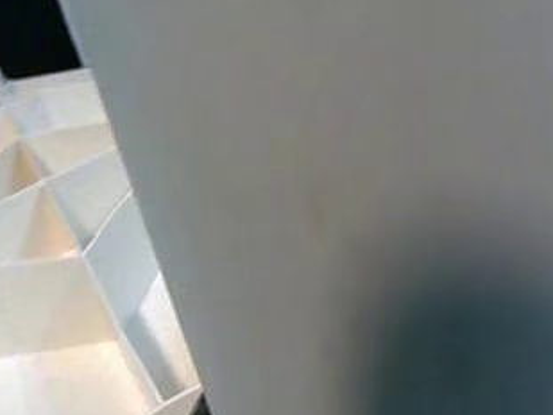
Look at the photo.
Q1. Tell me the distance from the viewpoint to the spot at column 74, row 326. I need it in centimetres. Return JSON.
A1. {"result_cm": 26.8}

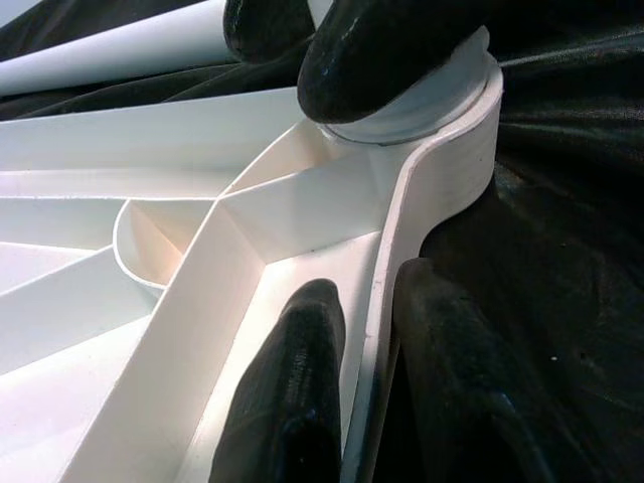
Q2. Tell me the distance from the viewpoint to the spot at column 243, row 388. I need it in centimetres. Return JSON.
A2. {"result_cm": 6.6}

